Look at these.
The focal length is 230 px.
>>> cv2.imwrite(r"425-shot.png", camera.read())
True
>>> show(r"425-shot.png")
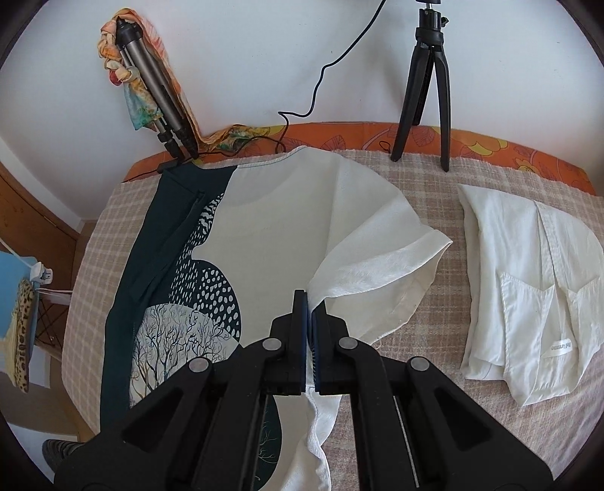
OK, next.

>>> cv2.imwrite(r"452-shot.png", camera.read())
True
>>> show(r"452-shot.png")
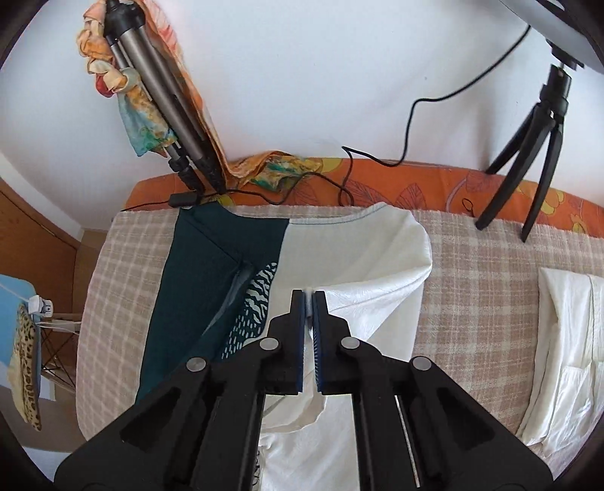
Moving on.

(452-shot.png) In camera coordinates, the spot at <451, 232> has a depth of 0.221m.
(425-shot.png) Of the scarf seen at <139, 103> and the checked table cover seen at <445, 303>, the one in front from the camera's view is the checked table cover.
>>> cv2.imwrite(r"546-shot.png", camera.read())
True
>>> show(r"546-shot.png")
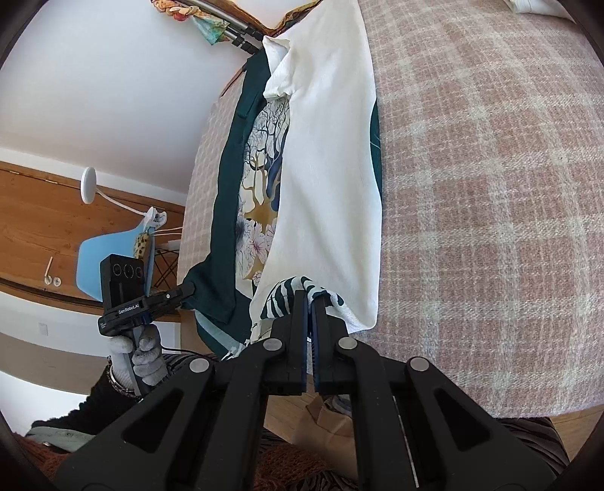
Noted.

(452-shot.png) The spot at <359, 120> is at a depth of 0.243m.
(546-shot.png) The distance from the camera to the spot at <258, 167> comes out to 0.275m.
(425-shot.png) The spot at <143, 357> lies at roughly 0.222m from the camera.
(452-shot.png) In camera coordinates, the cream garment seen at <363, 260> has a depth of 0.229m.
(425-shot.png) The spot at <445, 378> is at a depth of 0.055m.
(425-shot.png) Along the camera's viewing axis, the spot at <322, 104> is 0.327m out.
